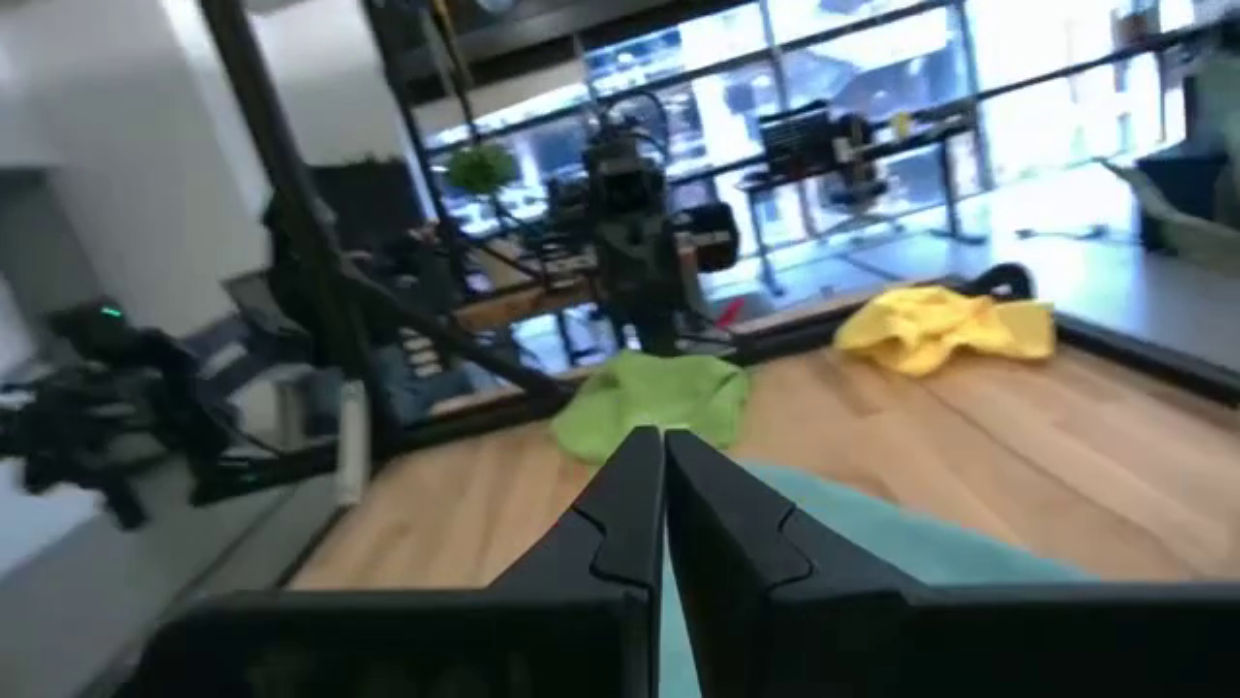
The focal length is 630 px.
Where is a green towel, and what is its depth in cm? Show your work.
Pixel: (686, 390)
Edges: (557, 415), (749, 389)
Size in the image = √((749 − 557)² + (415 − 389)²) = 194 px
Real size ≈ 21.5 cm
Depth = focal length × real size ÷ size in the image = 630 × 21.5 ÷ 194 = 69.8 cm
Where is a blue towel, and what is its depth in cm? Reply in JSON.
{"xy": [950, 555], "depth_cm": 35.8}
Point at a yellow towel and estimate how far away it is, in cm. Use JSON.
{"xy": [919, 320], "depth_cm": 64.6}
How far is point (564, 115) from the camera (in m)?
3.71
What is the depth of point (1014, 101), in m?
3.99
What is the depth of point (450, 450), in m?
0.76
